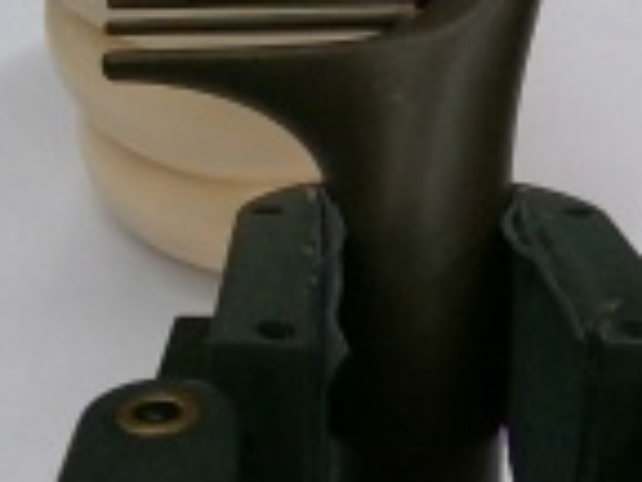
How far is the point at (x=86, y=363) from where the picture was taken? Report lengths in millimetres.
221
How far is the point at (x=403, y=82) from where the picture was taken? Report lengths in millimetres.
92
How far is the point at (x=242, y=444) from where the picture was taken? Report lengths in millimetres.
75
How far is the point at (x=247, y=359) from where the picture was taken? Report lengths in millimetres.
76
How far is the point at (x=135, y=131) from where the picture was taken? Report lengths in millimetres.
205
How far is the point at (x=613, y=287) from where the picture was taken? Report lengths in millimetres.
84
